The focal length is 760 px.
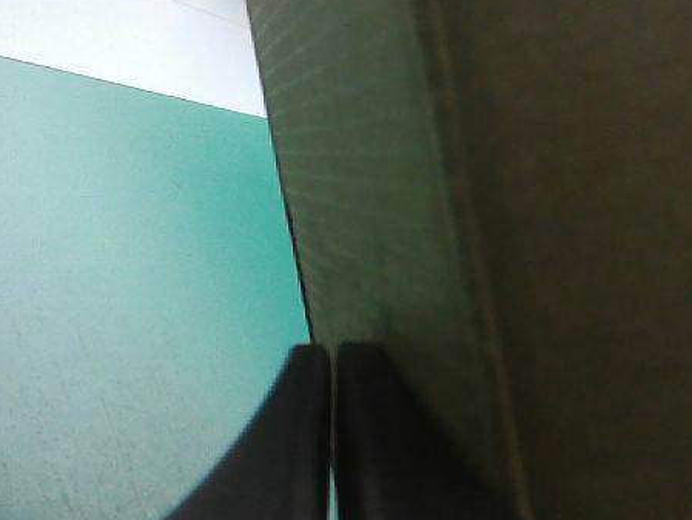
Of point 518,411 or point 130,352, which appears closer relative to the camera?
point 518,411

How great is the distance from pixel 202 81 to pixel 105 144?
7.051 ft

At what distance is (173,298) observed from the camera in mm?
636

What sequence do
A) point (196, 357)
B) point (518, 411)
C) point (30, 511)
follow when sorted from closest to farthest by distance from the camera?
point (518, 411) → point (30, 511) → point (196, 357)

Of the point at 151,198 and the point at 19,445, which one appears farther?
the point at 151,198

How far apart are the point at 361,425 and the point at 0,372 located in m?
0.44

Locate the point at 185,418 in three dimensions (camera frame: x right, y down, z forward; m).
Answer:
(-0.116, 0.115, 0.565)

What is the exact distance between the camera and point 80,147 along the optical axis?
2.196 feet

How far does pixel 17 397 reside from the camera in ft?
1.55

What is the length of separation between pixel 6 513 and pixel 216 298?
11.11 inches

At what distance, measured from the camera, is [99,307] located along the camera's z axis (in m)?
0.57

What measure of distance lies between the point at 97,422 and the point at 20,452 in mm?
60

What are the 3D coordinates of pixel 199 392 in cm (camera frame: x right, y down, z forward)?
(-11.2, 10.1, 59.2)

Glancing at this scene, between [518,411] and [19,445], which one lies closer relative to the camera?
[518,411]

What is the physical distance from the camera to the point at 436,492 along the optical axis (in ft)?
0.26

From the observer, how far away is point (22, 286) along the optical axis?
0.53 m

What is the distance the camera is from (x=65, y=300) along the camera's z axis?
1.797 feet

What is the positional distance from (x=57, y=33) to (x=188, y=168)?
1735mm

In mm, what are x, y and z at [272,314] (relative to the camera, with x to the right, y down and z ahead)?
(-71, 51, 732)

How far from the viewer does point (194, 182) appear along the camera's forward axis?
772mm

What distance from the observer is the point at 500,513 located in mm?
76

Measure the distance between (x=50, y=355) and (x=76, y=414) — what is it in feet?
0.14

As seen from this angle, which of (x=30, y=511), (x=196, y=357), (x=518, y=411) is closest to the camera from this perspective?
(x=518, y=411)
